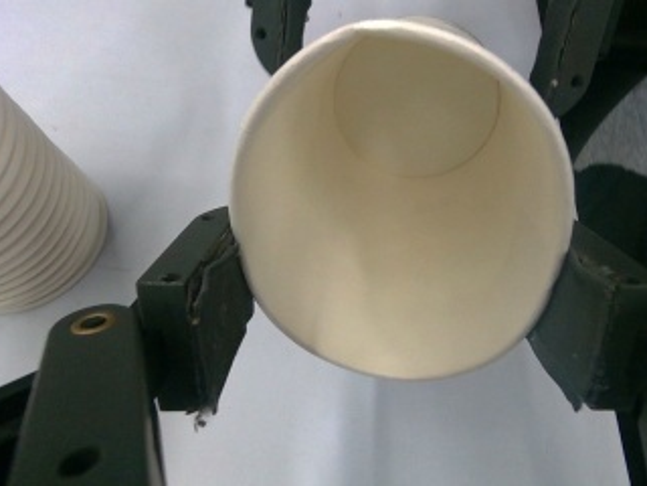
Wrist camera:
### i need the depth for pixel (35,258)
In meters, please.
0.169 meters

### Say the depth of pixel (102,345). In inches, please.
2.6 inches

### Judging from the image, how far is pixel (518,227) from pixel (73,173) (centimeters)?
17.2 centimeters

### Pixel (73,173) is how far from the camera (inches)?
7.2 inches

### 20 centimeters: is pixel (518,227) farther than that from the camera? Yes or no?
No

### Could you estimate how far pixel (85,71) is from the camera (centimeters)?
24.1 centimeters

